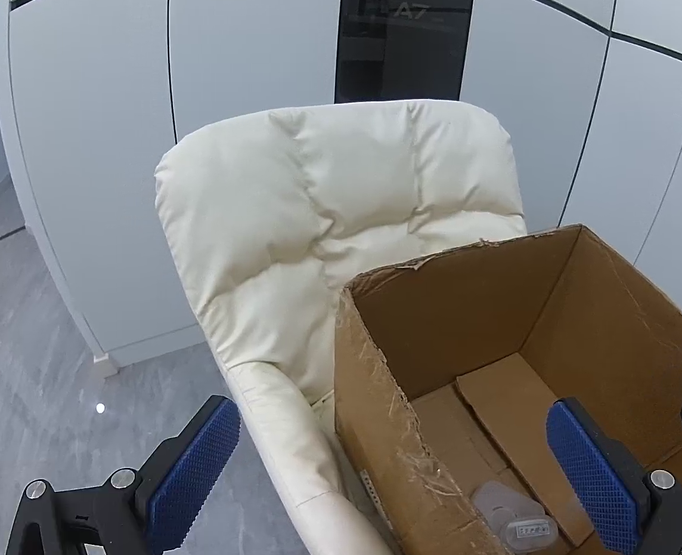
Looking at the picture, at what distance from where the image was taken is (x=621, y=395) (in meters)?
0.316

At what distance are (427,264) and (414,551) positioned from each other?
220mm

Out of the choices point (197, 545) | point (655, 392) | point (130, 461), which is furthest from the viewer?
point (130, 461)

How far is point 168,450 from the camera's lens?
78 mm

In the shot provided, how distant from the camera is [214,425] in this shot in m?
0.094

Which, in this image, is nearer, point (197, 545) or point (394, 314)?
point (394, 314)

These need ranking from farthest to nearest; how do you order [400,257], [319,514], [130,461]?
[130,461]
[400,257]
[319,514]

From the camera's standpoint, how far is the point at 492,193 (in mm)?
497

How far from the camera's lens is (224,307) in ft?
1.160

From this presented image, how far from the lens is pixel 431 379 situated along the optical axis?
404mm

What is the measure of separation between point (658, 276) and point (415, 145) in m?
1.283

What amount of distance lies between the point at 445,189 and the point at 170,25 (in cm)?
64.4

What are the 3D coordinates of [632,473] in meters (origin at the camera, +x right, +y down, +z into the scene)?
(0.065, 0.045, 0.054)

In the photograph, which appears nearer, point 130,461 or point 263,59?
point 263,59

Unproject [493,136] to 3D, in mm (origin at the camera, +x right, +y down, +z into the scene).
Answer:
(224, -217, 491)

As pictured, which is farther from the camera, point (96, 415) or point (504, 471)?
point (96, 415)

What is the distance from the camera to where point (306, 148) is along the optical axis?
0.415 m

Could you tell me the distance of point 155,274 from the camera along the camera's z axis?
879mm

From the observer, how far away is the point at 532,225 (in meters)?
1.416

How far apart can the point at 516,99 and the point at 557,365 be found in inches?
37.48

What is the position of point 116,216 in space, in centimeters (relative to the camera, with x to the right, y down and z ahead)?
(-53.9, -14.8, 74.6)

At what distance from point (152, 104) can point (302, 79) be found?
1.116ft

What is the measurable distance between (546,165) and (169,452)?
1510mm
